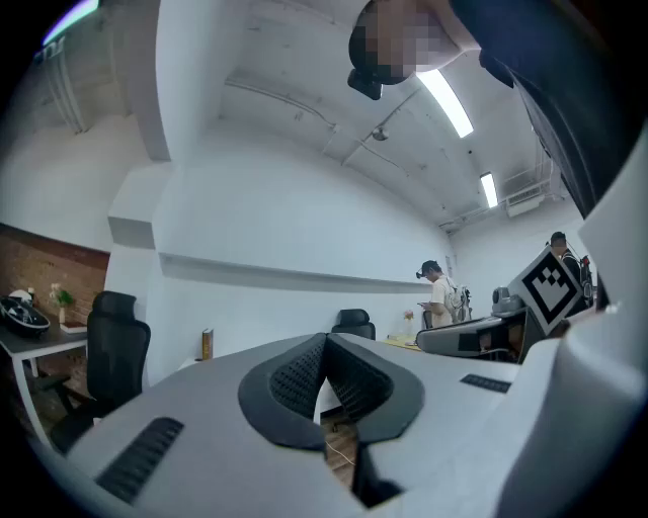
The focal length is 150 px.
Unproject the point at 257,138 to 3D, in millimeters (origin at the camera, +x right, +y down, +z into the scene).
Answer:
(-738, -1321, 1341)

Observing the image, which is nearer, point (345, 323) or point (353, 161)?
point (345, 323)

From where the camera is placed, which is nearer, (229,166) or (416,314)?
(229,166)

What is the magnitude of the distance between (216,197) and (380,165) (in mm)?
2161

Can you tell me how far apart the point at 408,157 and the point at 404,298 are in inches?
83.81

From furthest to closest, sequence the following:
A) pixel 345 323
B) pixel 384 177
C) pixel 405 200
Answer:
pixel 405 200
pixel 384 177
pixel 345 323

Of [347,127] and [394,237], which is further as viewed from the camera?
[394,237]

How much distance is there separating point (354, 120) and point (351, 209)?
105.6 centimetres

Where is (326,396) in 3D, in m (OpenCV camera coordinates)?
(0.014, 1.351, 1.193)

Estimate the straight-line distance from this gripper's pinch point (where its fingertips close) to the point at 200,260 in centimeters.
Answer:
121.1

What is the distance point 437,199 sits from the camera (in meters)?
2.635

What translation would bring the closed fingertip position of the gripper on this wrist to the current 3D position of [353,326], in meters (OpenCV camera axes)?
(0.281, 0.633, 1.335)

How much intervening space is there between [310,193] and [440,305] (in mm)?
1728

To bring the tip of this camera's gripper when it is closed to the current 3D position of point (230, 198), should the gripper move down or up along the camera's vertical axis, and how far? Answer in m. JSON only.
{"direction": "up", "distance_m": 0.535}

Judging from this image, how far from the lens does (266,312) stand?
1164mm

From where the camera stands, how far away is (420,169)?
6.606ft

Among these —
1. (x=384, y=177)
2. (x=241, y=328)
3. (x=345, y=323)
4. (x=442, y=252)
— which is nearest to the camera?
(x=241, y=328)

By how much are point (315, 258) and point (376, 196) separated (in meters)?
1.530

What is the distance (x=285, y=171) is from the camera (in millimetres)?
1421

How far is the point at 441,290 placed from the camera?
1.288 metres

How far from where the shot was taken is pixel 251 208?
1155 mm

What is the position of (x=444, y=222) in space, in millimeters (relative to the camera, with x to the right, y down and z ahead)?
(3160, -955, 3372)

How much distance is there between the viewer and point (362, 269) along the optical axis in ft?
5.358

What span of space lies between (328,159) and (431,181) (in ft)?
6.178

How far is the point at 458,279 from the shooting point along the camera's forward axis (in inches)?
136.31

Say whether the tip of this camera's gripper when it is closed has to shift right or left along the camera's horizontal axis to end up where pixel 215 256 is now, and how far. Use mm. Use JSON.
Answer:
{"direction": "left", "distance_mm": 775}

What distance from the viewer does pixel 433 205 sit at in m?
2.821
